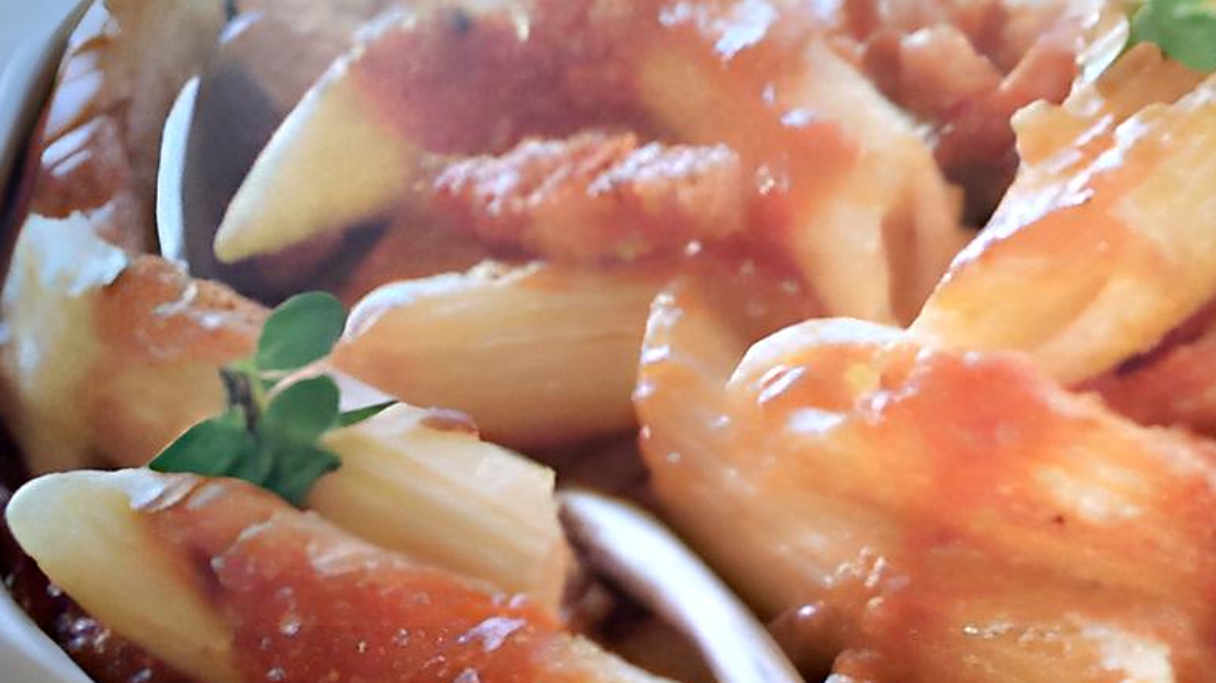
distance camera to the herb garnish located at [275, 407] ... 6 inches
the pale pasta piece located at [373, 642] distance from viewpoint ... 6 inches
